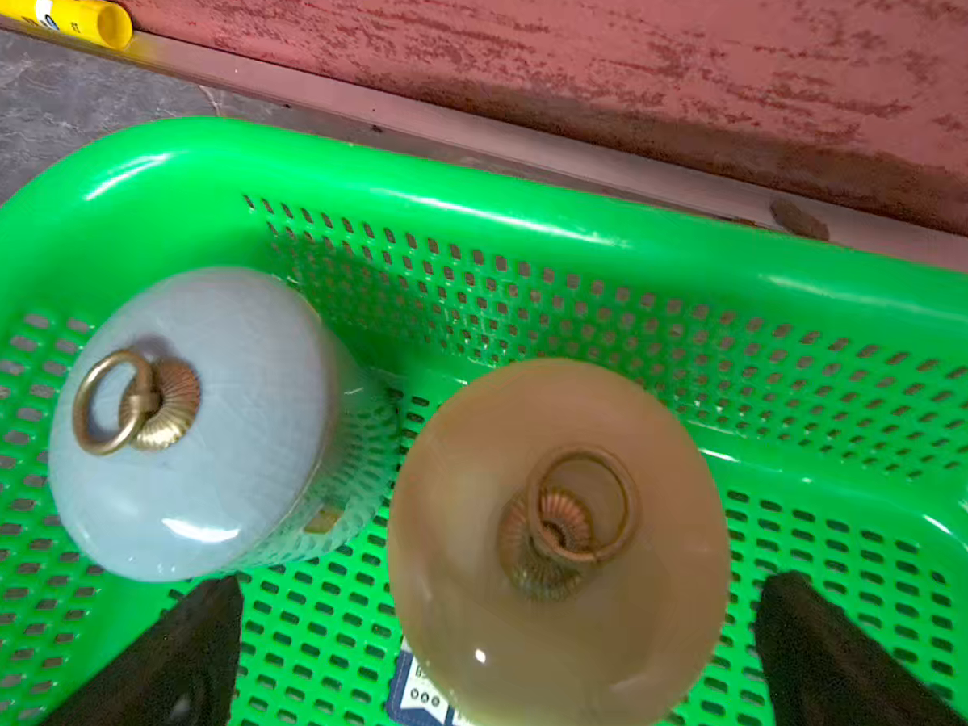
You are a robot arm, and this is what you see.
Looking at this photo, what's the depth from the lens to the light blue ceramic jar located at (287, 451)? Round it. 14 centimeters
